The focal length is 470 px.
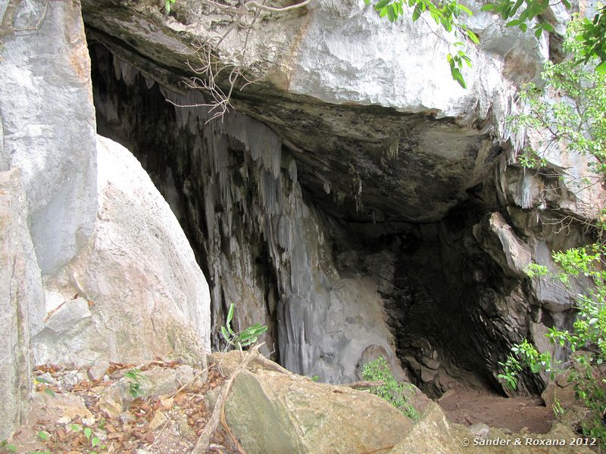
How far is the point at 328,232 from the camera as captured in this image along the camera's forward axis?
10.9 meters

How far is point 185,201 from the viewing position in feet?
28.4

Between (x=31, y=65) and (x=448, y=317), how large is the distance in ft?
30.9

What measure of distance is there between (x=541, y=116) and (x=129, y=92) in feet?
21.0

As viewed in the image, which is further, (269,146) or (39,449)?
(269,146)

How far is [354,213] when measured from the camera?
1105 centimetres

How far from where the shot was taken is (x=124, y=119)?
8398 mm

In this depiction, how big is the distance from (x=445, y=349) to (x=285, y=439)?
8.68 metres

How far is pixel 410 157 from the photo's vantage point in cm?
781

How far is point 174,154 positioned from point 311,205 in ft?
11.0

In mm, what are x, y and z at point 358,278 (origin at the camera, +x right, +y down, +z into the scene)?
(1302, 1213, 11086)

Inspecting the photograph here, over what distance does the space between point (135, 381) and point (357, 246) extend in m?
8.98

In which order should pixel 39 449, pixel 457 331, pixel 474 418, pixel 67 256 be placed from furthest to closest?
pixel 457 331
pixel 474 418
pixel 67 256
pixel 39 449

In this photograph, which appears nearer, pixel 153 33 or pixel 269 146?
pixel 153 33

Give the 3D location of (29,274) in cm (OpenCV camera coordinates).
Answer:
(-157, 27, 272)

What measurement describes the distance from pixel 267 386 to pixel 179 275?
51.2 inches

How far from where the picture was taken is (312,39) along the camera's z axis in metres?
5.32

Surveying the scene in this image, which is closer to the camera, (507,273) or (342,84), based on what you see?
(342,84)

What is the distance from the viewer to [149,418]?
9.13 ft

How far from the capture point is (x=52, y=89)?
299 centimetres

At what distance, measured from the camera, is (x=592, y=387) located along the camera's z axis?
4754mm

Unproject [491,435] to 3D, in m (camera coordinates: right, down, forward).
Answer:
(1.09, 1.20, 2.72)

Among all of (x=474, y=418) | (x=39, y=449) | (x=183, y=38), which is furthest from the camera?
(x=474, y=418)
